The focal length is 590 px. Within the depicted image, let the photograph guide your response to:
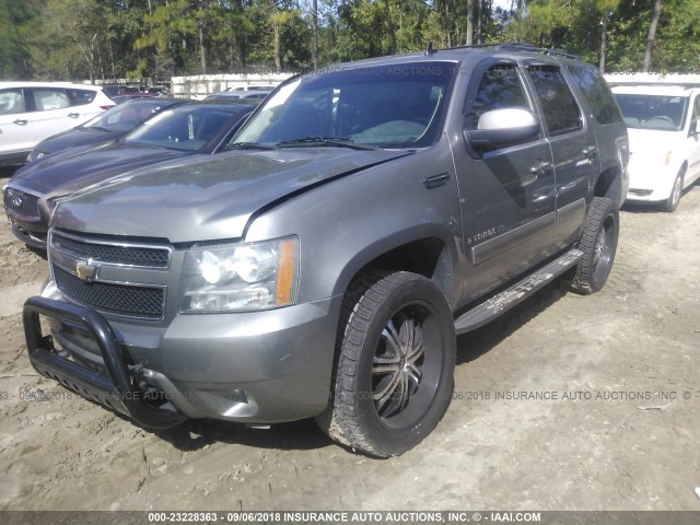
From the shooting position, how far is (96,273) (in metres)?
2.52

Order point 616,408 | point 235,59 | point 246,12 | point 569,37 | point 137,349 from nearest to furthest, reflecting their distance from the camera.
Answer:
point 137,349 → point 616,408 → point 569,37 → point 246,12 → point 235,59

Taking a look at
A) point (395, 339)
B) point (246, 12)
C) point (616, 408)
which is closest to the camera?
point (395, 339)

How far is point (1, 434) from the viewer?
308 centimetres

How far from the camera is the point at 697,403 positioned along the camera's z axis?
342cm

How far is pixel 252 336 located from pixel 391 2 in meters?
34.7

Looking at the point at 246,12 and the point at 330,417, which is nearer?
the point at 330,417

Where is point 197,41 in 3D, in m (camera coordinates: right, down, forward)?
(-12.89, -18.71, 49.91)

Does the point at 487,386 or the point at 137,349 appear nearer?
the point at 137,349

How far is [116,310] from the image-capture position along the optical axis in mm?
2500

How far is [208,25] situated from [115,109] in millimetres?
35015

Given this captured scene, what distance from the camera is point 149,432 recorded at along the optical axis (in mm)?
3102

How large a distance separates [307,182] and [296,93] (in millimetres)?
1741

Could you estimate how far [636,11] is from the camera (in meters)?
29.0

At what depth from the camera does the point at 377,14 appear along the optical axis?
34.4 meters

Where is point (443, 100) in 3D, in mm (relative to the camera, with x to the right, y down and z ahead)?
(529, -919, 3342)

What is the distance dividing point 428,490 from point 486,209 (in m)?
1.53

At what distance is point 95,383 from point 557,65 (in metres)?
4.02

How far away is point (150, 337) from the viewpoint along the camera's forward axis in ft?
7.78

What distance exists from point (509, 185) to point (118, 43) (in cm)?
5755

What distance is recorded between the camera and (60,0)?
46406mm

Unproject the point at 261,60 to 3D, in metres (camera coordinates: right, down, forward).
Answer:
(-7.60, -17.42, 51.00)

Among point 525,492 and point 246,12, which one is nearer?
point 525,492
